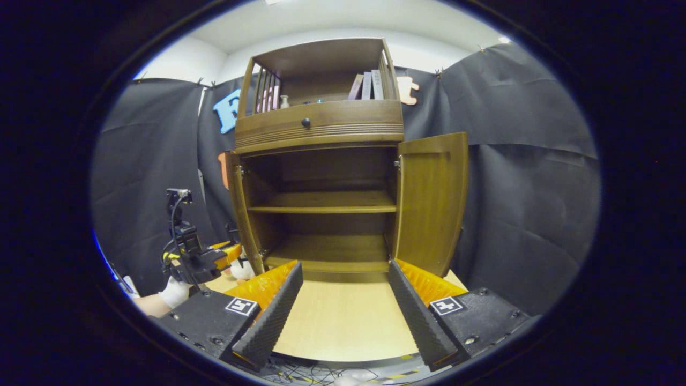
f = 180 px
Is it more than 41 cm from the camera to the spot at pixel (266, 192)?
Yep
